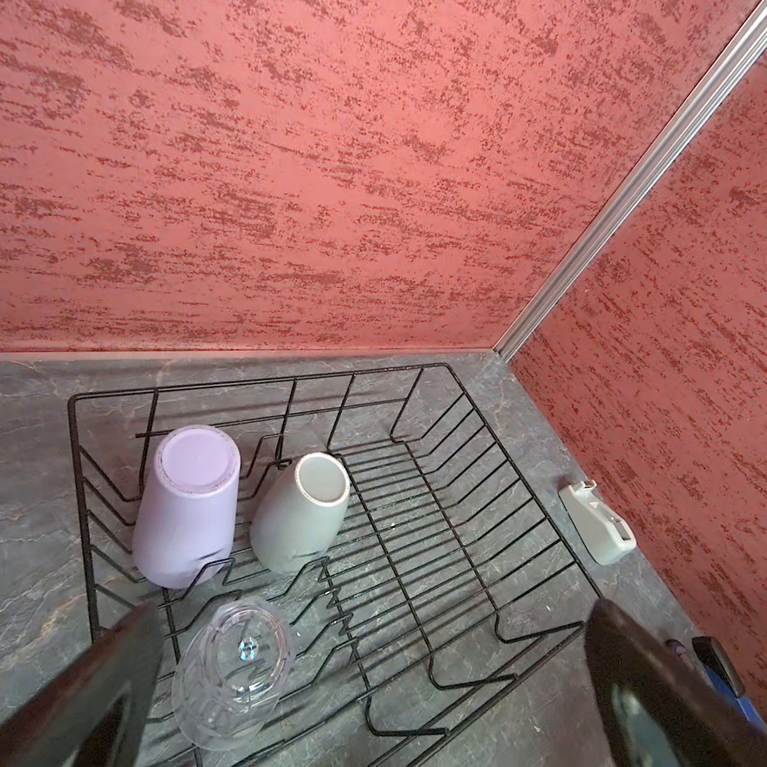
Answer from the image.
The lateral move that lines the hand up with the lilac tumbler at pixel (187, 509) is 0.134 m to the left.
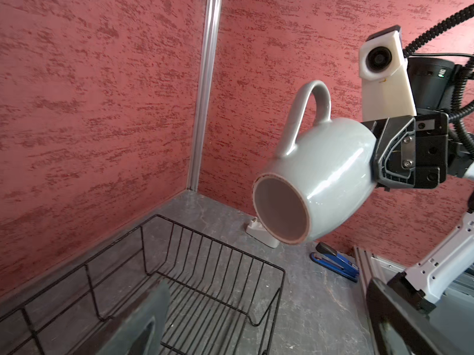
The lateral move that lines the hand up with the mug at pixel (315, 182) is 0.030 m to the right.
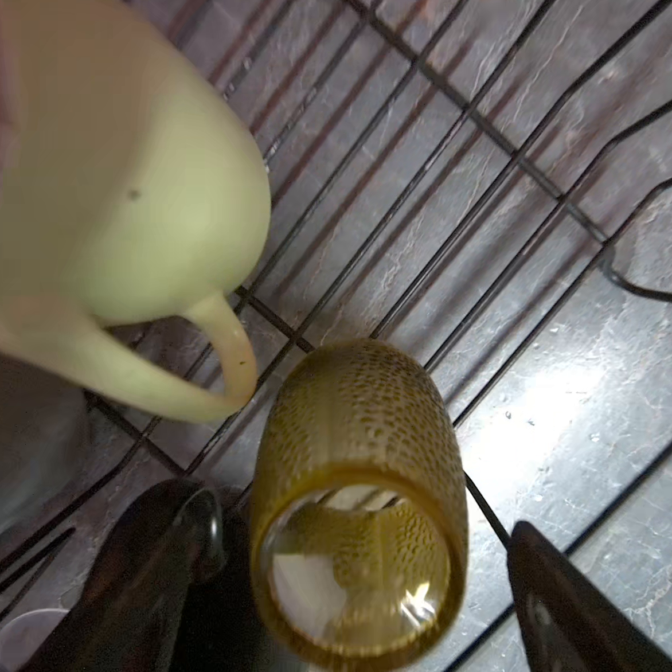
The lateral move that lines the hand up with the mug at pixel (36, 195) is 0.048 m to the left.
